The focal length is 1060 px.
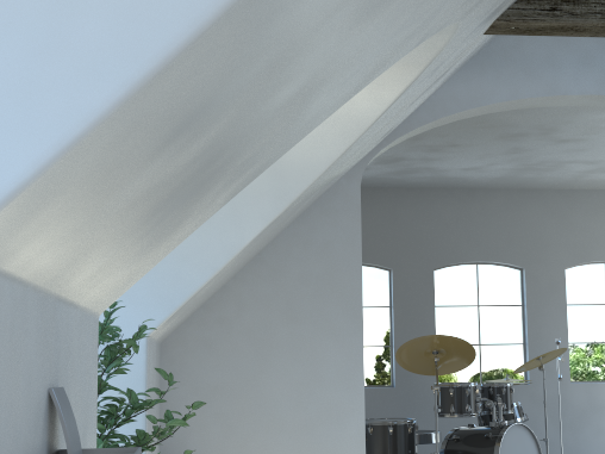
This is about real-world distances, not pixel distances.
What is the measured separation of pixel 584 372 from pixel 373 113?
302 inches

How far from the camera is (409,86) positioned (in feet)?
12.3

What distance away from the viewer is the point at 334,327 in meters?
5.38

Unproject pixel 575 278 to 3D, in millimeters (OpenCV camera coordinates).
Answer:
(2863, 537, 10947)

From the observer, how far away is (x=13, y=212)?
3.37 ft

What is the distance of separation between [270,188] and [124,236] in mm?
2438

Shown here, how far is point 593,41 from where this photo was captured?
5.71 metres

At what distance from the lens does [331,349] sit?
5.37 metres

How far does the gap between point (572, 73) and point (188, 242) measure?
8.56 ft

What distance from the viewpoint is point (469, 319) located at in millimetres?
10791

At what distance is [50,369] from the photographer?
159 centimetres

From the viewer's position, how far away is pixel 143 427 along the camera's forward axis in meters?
4.10

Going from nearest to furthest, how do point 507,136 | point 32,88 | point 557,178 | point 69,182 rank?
point 32,88 → point 69,182 → point 507,136 → point 557,178

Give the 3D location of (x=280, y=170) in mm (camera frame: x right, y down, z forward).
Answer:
(-83, -215, 4048)

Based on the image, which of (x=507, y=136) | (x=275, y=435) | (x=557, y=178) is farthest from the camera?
(x=557, y=178)

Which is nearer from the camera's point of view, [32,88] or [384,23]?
[32,88]

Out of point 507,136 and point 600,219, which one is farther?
point 600,219

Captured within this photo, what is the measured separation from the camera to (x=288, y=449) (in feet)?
17.3

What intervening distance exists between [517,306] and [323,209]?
5.87m

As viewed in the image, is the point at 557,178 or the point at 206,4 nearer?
the point at 206,4

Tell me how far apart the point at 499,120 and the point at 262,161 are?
578cm

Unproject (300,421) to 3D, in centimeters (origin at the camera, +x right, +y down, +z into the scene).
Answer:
(-1, 97, 531)

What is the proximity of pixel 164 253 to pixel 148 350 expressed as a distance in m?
1.98
